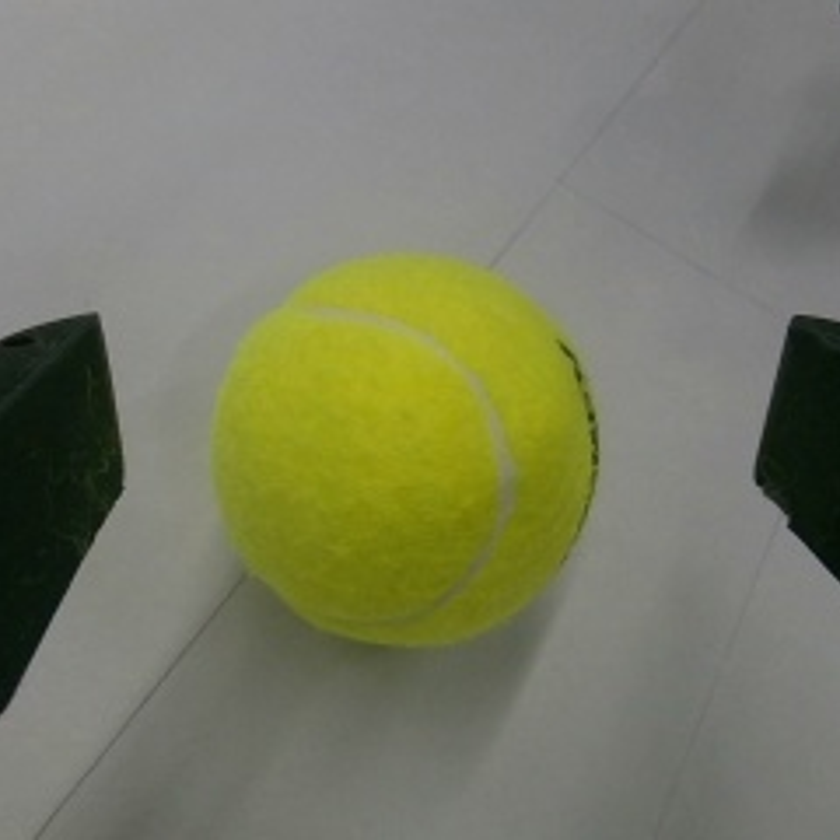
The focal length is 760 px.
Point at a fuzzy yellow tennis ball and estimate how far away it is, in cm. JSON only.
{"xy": [404, 449], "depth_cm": 10.2}
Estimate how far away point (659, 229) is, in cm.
21.9
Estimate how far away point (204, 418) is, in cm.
16.3
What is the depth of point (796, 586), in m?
0.171
